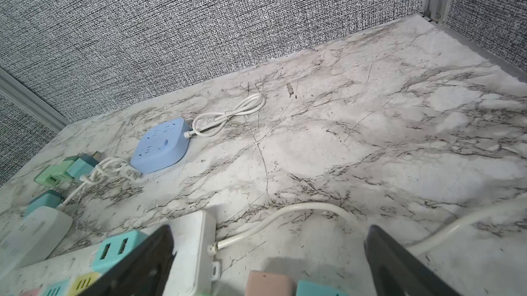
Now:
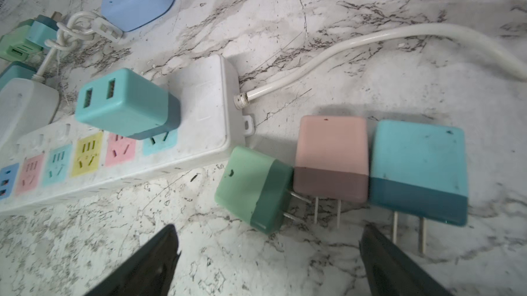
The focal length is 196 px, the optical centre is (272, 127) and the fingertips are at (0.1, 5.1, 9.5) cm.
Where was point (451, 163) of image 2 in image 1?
out of view
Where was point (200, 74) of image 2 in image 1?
[187, 226]
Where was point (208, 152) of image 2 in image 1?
out of view
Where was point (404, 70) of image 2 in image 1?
[325, 233]
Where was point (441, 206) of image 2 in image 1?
out of view
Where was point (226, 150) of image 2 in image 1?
out of view
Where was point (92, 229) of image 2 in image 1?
out of view
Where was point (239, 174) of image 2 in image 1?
out of view
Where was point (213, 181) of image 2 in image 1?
out of view
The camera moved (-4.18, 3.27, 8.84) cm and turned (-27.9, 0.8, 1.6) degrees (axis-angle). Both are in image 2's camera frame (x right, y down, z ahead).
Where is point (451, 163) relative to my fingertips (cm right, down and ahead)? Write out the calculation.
In image 1: out of view, so can't triangulate
Estimated depth ≈ 9.8 cm
Right of the camera = (x − centre x) × depth / focal length = (451 − 272) × 9.8 / 196 = 9.0 cm
Down from the camera = (y − centre y) × depth / focal length = (163 − 127) × 9.8 / 196 = 1.8 cm
From the fingertips = (right, down, depth) − fingertips = (9.0, 1.8, 9.8) − (0.1, 5.1, 9.5) = (8.9, -3.3, 0.3) cm
Would the fingertips close on that exact spot? no
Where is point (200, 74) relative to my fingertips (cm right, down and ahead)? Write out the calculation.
In image 1: (187, 226)
Lens distortion: small, but non-square pixels can throw off triangulation
Estimated depth ≈ 16.2 cm
Right of the camera ≈ -5.9 cm
Down from the camera ≈ -4.1 cm
From the fingertips = (right, down, depth) − fingertips = (-5.9, -4.1, 16.2) − (0.1, 5.1, 9.5) = (-6.0, -9.2, 6.7) cm
Would the fingertips close on that exact spot? no
